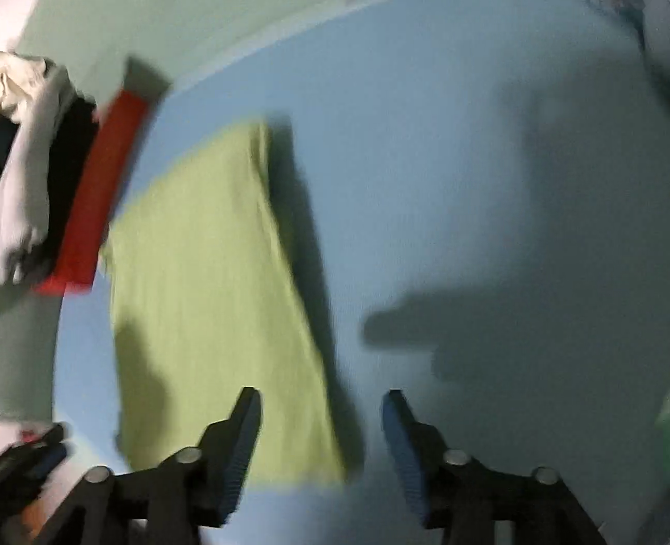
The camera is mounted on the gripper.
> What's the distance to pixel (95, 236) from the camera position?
36.2 cm
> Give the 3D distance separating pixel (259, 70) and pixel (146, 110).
27.6 cm
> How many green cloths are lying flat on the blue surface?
There is one green cloth lying flat on the blue surface.
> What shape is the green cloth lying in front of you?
It is roughly a four-sided shape, like a slightly skewed rectangle.
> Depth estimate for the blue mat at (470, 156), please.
17.0 cm
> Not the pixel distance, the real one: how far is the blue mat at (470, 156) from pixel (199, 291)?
22.0 cm
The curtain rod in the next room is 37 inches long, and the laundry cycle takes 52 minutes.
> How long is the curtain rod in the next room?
37 inches
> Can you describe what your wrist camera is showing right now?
A light green cloth lies on a blue surface, with the two dark fingers of a gripper reaching in from the bottom edge. At the upper left there is a cluster of red, black and whitish items that look like fabric, and a large shadow falls across the right side. The picture is somewhat blurry.
